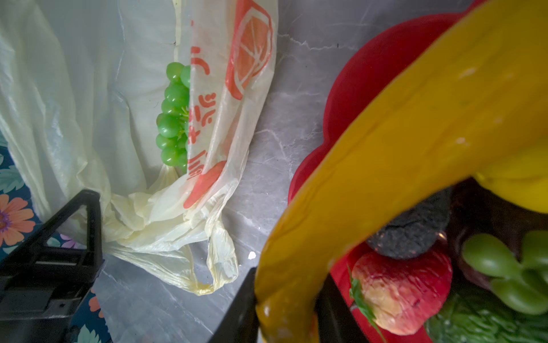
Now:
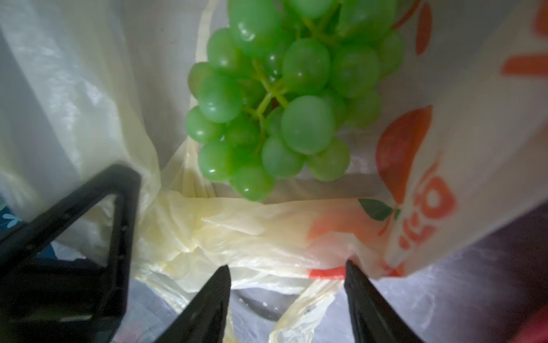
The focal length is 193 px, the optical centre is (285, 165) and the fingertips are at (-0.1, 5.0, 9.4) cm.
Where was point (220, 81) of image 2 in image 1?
[168, 119]
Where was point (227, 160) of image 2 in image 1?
[175, 155]
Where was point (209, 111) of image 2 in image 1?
[163, 132]
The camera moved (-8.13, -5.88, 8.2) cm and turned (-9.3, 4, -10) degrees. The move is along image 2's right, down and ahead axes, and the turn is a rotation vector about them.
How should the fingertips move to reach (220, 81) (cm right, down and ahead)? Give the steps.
Same point in image 1: (168, 119)
Lens distortion: small
With the camera's turn undone = (168, 119) rotated by (9.3, -4, 10) degrees = (154, 58)
Disparity in x = 154 - 220 = -66 px
Pixels from centre = 154 - 285 = -131 px
Depth = (focal length * move right - pixels from centre * move ahead) / disparity = (193 * (-8.13) - (-131) * 8.2) / (-66) = (-1569.09 - (-1074.2)) / (-66) = -494.89 / (-66) = 7.5 cm
Right of the camera: about -2.6 cm
Down from the camera: about -3.1 cm
Offset = (right, down, depth) - fingertips = (-2.6, -3.1, 7.5) - (-0.1, 5.0, 9.4) = (-2.5, -8.1, -1.9) cm
Between the fingers? no
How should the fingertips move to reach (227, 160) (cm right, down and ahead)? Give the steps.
Same point in image 1: (175, 155)
Lens distortion: small
With the camera's turn undone = (175, 155) rotated by (9.3, -4, 10) degrees = (159, 100)
Disparity in x = 159 - 227 = -68 px
Pixels from centre = 159 - 285 = -126 px
Depth = (focal length * move right - pixels from centre * move ahead) / disparity = (193 * (-8.13) - (-126) * 8.2) / (-68) = (-1569.09 - (-1033.2)) / (-68) = -535.89 / (-68) = 7.9 cm
Right of the camera = (x - centre x) * depth / focal length = (227 - 285) * 7.9 / 193 = -2.4 cm
Down from the camera = (y - centre y) * depth / focal length = (160 - 165) * 7.9 / 193 = -0.2 cm
Offset = (right, down, depth) - fingertips = (-2.4, -0.2, 7.9) - (-0.1, 5.0, 9.4) = (-2.3, -5.2, -1.5) cm
Between the fingers? no
